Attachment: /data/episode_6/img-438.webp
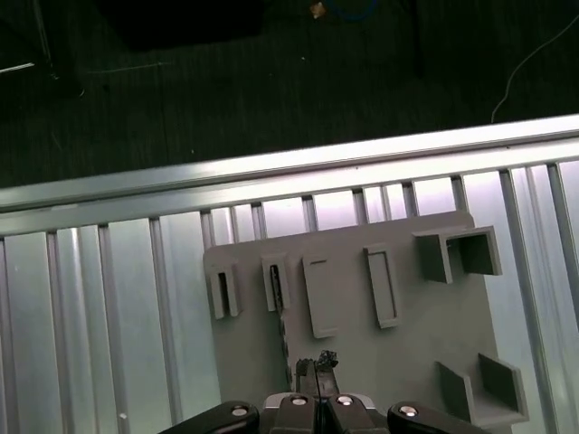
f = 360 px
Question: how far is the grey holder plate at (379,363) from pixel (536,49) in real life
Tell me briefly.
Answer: Close to 1309 millimeters.

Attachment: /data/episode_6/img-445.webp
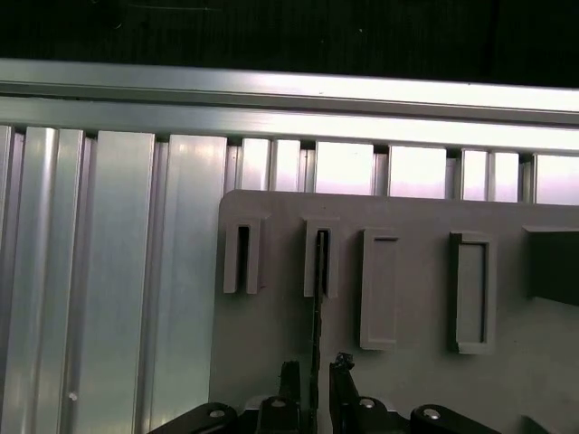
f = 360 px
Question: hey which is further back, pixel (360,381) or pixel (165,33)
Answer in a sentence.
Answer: I think pixel (165,33).

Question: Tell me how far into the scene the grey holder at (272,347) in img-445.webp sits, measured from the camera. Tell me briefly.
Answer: About 184 millimeters from the camera.

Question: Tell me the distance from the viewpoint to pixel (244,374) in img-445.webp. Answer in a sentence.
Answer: I'd say 184 millimeters.

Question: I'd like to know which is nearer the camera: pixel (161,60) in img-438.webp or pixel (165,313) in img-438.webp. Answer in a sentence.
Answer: Pixel (165,313) in img-438.webp is closer.

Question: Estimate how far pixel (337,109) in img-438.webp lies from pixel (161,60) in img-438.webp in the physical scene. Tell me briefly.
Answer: approx 561 millimeters

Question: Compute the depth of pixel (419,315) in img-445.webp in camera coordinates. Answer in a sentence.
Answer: Pixel (419,315) in img-445.webp sits about 183 millimeters away.

